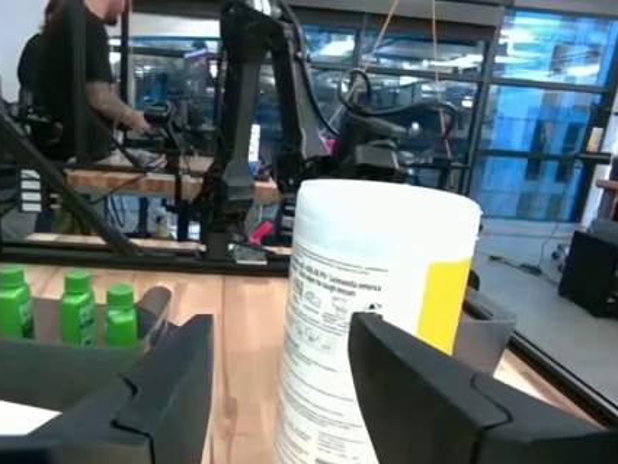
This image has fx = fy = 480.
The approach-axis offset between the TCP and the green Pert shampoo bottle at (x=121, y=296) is 10.4 inches.
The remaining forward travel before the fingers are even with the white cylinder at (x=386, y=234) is 5.3 inches.
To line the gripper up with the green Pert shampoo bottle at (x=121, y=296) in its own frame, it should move 4.5 inches left and 4.4 inches down.
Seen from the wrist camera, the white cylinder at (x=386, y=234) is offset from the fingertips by 2.4 inches right.
